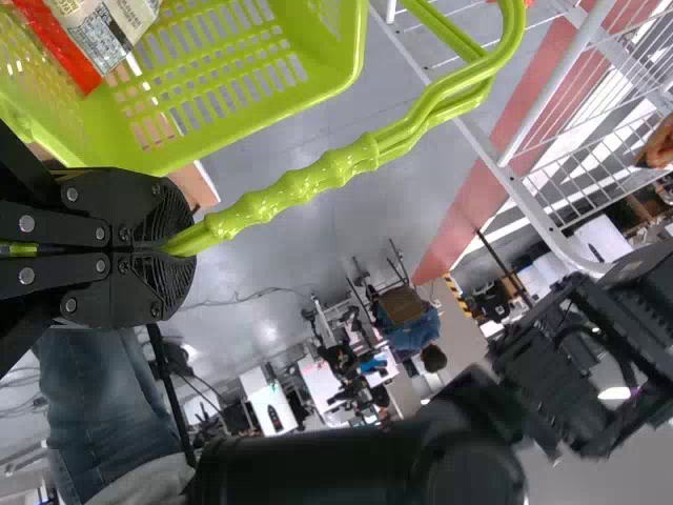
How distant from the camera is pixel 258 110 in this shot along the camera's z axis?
35.6 centimetres

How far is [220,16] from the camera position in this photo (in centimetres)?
36.9

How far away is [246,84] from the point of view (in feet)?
1.217

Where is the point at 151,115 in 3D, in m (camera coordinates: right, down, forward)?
(-0.158, -0.115, 0.353)

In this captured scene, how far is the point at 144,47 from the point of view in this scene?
1.166 feet

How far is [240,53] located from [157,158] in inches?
4.71

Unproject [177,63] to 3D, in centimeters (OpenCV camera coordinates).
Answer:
(-13.9, -16.2, 35.9)

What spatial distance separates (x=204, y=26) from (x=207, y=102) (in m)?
0.072

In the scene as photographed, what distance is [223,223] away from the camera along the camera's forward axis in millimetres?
169

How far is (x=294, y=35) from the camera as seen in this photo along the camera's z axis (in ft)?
1.184

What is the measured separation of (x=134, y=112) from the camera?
35.1 cm

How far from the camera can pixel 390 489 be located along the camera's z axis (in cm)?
26.5

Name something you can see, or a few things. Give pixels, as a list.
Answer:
- basket handle (300, 185)
